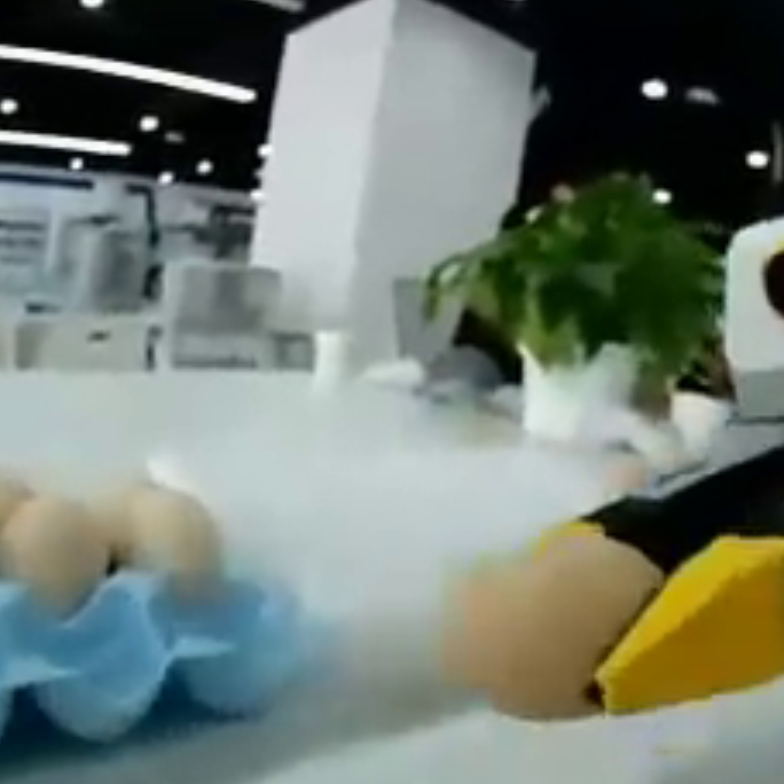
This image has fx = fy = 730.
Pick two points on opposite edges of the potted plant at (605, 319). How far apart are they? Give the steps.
Actual span ≈ 28.6 cm
Edges: (527, 218), (664, 395)
Apparent span = √((664 - 527)² + (395 - 218)²) = 224 px
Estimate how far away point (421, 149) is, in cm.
342.3
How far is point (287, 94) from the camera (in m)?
3.740
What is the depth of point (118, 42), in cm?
400.8
